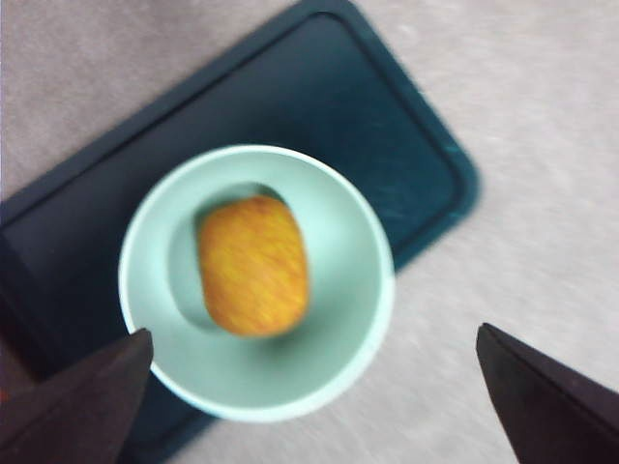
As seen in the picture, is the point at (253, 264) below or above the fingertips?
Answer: above
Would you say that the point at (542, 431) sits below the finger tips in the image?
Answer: yes
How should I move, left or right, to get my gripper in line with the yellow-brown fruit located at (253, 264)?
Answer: left
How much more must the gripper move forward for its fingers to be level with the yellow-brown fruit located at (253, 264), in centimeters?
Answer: roughly 8.5 cm
